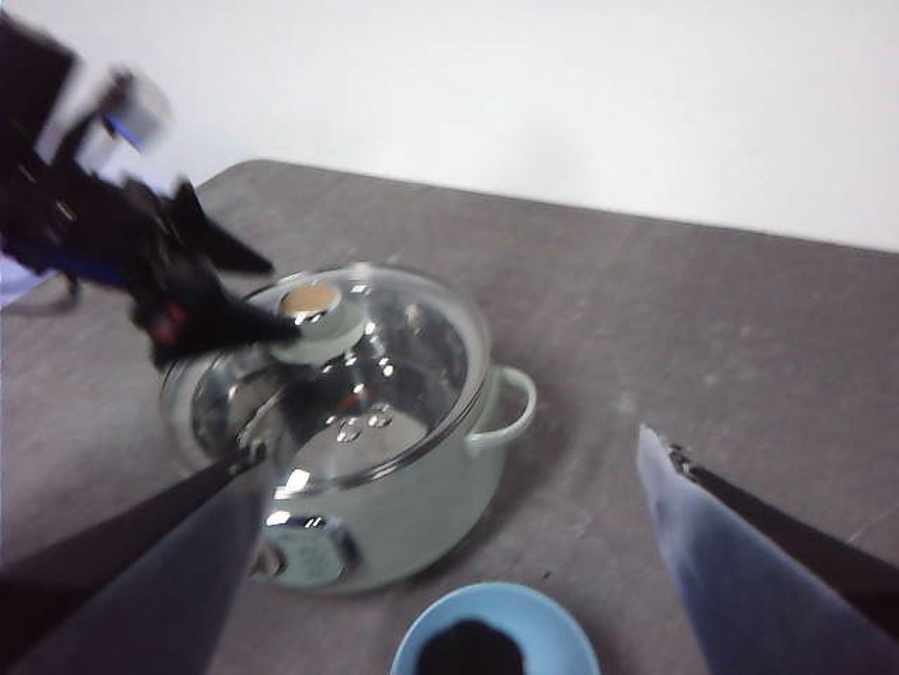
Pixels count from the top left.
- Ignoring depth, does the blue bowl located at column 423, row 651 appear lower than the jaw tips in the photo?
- Yes.
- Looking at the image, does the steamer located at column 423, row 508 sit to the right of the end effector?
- No.
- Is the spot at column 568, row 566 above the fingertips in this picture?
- No.
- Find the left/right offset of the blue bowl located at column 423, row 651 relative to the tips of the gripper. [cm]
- Left: 2.2 centimetres.
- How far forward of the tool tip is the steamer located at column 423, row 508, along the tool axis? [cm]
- 22.8 centimetres.
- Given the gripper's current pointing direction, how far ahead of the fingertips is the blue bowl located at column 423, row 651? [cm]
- 18.1 centimetres.
